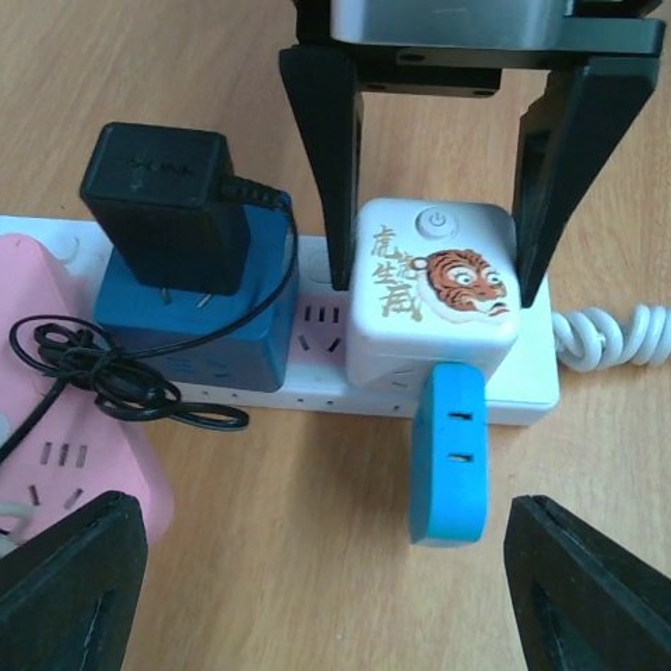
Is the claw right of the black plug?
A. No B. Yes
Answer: B.
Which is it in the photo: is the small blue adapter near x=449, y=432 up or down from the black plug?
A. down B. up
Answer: A.
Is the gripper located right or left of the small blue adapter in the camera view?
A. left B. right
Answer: A.
